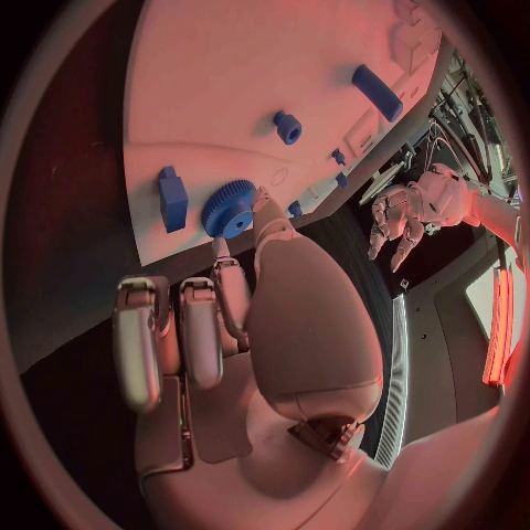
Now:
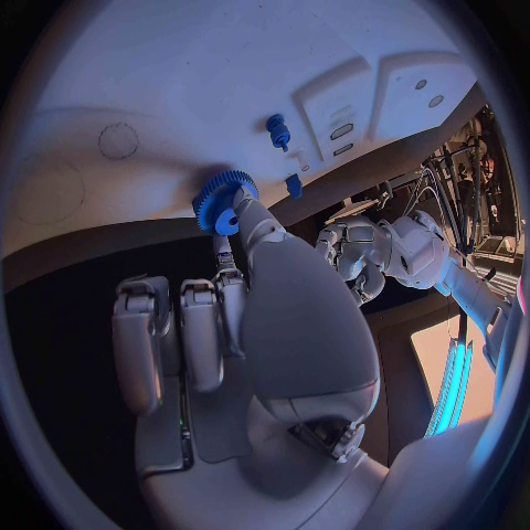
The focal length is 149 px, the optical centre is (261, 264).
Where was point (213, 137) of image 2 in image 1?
[312, 166]
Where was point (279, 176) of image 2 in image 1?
[330, 176]
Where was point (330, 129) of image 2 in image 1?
[360, 142]
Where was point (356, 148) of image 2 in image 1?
[374, 141]
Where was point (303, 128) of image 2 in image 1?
[346, 147]
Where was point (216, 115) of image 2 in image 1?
[316, 157]
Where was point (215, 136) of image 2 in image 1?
[313, 166]
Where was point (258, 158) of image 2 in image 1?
[325, 170]
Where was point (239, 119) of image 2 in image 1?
[323, 156]
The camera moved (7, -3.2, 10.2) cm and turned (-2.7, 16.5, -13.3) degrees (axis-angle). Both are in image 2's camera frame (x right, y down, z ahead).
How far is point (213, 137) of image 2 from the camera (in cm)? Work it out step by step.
Same point in image 1: (312, 166)
Lens distortion: too large to triangulate
Depth ~ 8.1 cm
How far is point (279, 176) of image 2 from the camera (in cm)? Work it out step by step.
Same point in image 1: (330, 176)
Lens distortion: too large to triangulate
Depth ~ 17.3 cm
